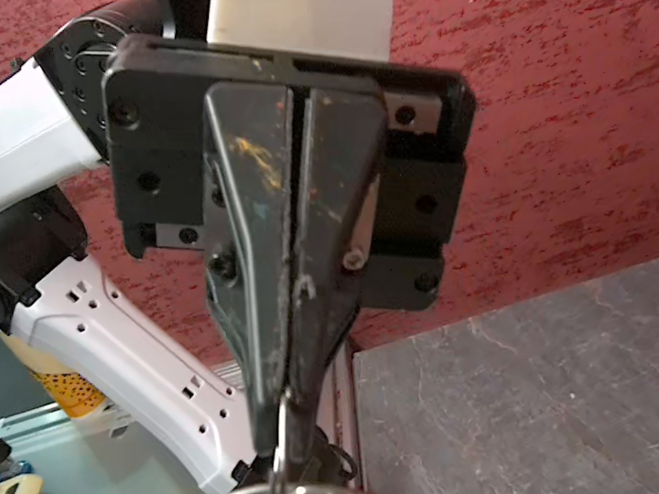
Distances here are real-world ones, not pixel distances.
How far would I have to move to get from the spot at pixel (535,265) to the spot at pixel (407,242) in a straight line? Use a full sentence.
Measured point to point, the spot at pixel (535,265) and the spot at pixel (407,242) are 63.1 cm apart.
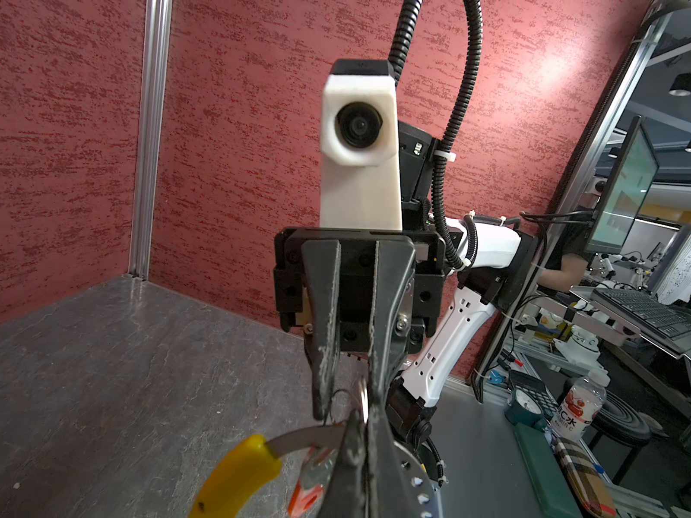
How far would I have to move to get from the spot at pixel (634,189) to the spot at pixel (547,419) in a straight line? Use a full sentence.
Measured point to point, the spot at pixel (634,189) and the spot at pixel (547,419) are 56.4 cm apart.
